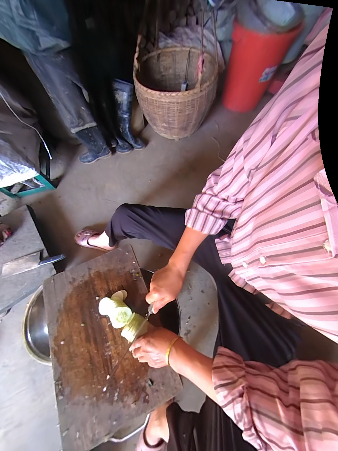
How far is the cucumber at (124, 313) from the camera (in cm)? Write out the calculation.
Endpoints: (107, 297), (143, 334)
Physical span ≈ 15.3 cm
Apparent span = √((143 − 107)² + (334 − 297)²) = 52 px
Focal length ≈ 150 px
Distance = focal length × physical span ÷ apparent span = 150 × 15.3 ÷ 52 = 44.1 cm
